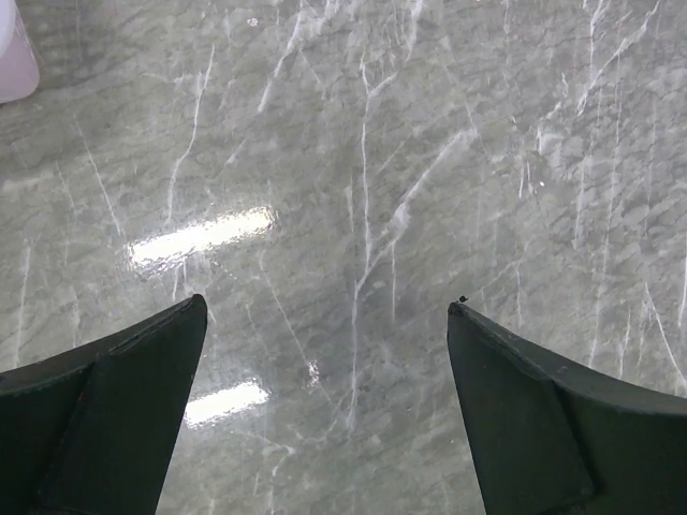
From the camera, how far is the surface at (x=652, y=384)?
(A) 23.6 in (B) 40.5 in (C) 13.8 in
(C) 13.8 in
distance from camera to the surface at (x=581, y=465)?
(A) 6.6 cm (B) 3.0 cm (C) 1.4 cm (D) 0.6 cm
(A) 6.6 cm
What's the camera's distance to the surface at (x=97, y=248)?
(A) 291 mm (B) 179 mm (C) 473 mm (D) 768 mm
(A) 291 mm
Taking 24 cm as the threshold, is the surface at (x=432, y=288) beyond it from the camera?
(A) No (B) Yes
(B) Yes
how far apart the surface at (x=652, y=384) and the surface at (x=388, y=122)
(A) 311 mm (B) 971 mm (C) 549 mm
(A) 311 mm
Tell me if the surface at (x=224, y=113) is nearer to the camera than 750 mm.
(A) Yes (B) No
(A) Yes
